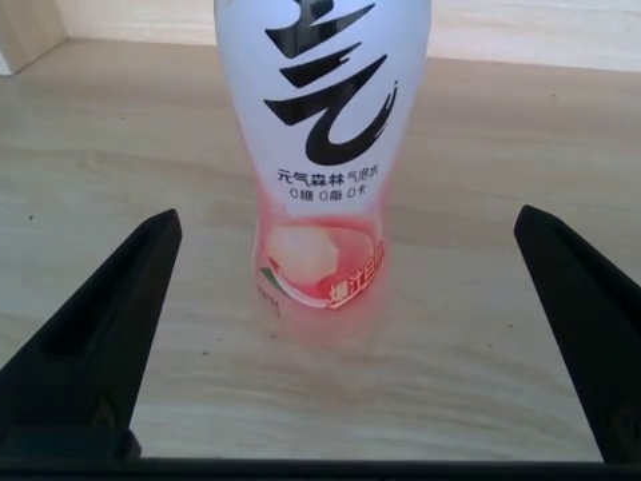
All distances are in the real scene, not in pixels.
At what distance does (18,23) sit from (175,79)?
18.9 centimetres

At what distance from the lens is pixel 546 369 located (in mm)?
218

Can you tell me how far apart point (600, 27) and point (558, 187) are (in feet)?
0.701

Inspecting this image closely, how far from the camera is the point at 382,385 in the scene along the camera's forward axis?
0.212 meters

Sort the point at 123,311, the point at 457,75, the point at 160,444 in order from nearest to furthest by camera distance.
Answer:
the point at 123,311 < the point at 160,444 < the point at 457,75

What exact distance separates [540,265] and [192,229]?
22.2cm

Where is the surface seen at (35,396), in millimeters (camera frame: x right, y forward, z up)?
(-44, 67, -24)

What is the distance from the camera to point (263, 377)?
0.702 feet

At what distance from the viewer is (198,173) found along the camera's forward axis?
1.059 feet

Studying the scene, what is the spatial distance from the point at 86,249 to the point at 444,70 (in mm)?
364

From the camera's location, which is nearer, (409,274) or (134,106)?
(409,274)

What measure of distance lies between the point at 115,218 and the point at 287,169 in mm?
190

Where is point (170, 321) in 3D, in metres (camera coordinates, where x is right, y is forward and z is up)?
(-0.081, 0.235, -0.044)

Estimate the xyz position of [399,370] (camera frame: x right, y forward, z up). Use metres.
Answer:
(0.039, 0.217, -0.065)

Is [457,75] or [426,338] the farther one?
[457,75]

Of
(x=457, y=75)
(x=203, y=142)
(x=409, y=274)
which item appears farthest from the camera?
(x=457, y=75)

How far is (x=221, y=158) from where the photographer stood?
335 millimetres

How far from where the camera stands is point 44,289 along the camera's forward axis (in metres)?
0.249

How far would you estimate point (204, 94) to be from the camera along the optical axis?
40.4 centimetres

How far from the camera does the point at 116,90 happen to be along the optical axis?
41.1 cm

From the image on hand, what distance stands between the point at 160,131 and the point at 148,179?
65mm

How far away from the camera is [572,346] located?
0.314ft

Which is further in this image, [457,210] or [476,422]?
[457,210]
